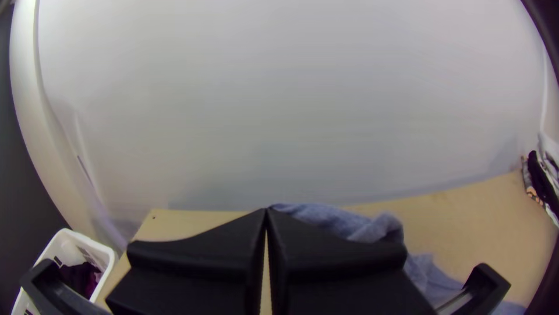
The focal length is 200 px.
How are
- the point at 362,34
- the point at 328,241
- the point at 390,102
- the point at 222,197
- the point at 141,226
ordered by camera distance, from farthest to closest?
the point at 222,197 > the point at 141,226 > the point at 390,102 > the point at 362,34 > the point at 328,241

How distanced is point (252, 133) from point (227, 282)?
337 mm

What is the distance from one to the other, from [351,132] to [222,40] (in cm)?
27.6

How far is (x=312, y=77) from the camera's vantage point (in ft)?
0.995

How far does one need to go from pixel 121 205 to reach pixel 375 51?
0.764 metres

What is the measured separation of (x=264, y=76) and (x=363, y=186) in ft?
0.971

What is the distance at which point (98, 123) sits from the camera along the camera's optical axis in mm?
369

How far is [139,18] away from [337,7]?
0.352 m

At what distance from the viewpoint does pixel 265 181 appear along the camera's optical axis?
16.28 inches

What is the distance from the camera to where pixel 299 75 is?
11.95 inches

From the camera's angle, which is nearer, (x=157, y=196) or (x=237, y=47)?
(x=237, y=47)

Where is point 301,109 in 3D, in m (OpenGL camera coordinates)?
(0.062, 0.089, -0.334)

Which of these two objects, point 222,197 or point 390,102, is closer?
point 390,102

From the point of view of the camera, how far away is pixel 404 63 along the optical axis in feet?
0.848

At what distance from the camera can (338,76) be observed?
0.967 feet

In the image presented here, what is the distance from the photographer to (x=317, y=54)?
28.1 centimetres

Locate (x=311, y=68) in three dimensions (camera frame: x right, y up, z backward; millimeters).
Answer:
(75, 150, -295)

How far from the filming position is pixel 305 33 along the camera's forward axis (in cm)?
26.5

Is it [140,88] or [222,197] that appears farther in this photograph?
[222,197]

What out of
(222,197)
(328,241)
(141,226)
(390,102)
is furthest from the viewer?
(222,197)

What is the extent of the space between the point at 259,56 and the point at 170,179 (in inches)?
13.27

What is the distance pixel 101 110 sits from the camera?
351 millimetres

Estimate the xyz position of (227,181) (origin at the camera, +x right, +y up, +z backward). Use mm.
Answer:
(-80, -43, -425)
